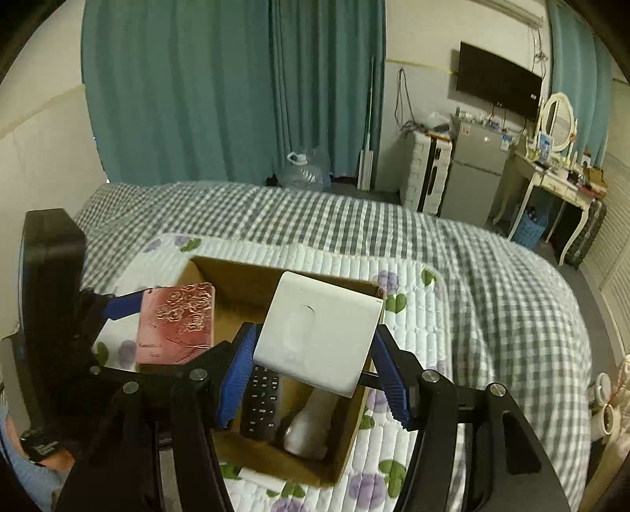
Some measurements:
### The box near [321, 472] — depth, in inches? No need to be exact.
6

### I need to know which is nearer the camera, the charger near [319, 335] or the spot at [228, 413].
spot at [228, 413]

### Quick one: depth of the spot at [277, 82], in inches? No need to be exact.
62

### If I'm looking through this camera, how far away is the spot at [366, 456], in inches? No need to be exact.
8

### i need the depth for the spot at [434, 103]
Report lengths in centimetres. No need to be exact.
134

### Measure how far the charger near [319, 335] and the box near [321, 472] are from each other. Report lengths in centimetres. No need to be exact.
17

